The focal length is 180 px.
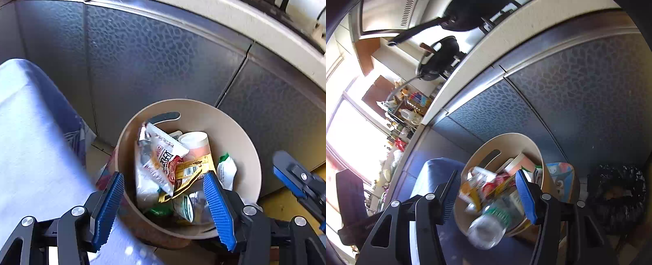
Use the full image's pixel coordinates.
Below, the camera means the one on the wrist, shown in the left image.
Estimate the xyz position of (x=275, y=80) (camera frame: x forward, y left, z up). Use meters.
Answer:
(0.291, -0.217, 0.100)

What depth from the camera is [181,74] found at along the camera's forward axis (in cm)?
37.8

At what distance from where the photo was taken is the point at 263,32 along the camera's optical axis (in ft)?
0.735

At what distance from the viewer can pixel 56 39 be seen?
1.417 ft

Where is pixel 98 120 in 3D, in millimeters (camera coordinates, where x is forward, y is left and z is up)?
(665, 249, 45)

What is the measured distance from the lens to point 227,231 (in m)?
0.070

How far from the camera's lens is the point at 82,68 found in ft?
1.592

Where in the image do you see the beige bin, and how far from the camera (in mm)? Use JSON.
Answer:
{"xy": [244, 142], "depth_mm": 282}

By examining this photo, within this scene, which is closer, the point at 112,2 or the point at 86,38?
the point at 112,2

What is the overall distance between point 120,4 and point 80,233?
1.287 feet

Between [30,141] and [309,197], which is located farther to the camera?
[30,141]

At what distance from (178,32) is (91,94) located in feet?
1.235

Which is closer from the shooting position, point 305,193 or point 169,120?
point 305,193

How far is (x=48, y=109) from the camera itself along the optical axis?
0.618ft

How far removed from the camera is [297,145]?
36.8 centimetres

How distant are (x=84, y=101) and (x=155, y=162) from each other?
498mm

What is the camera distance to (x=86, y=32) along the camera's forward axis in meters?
0.380

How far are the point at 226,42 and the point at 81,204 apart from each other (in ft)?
1.079
